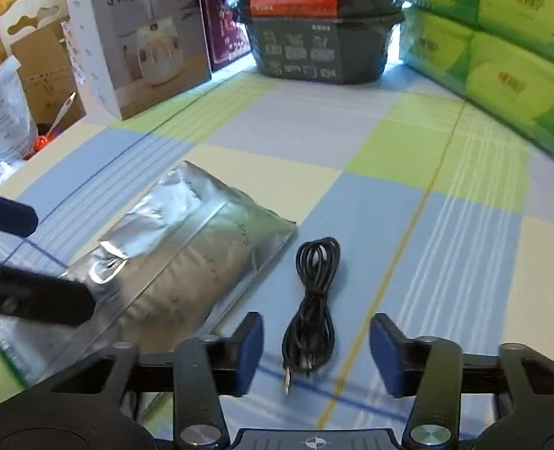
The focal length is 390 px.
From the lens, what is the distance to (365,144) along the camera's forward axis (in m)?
0.338

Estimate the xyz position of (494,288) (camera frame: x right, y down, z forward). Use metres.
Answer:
(0.131, 0.039, 0.210)

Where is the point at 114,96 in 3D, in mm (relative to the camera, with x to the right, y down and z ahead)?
(-191, -148, 412)

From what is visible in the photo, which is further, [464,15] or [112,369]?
[464,15]

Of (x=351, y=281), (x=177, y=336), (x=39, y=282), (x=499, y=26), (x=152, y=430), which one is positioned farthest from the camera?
(x=499, y=26)

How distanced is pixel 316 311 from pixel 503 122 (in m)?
0.299

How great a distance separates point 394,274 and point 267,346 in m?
0.088

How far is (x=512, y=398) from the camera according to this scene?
0.195ft

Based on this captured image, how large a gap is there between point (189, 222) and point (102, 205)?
0.486 feet

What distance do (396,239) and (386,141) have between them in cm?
12.4

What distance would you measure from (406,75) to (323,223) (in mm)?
288

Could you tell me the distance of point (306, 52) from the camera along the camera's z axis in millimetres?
418

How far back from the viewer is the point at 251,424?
0.174m

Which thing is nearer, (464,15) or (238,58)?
(464,15)

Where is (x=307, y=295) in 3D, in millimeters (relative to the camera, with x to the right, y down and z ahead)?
(16, 39, 212)

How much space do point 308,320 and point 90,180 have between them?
0.868 feet

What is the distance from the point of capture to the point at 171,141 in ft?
1.253

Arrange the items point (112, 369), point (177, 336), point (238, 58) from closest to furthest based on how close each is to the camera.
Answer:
point (112, 369) < point (177, 336) < point (238, 58)

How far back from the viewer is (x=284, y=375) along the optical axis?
191mm

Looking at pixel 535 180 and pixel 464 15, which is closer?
pixel 535 180

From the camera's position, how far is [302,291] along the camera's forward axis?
0.755 ft

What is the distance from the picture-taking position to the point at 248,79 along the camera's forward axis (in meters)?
0.476

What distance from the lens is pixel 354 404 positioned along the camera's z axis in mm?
174
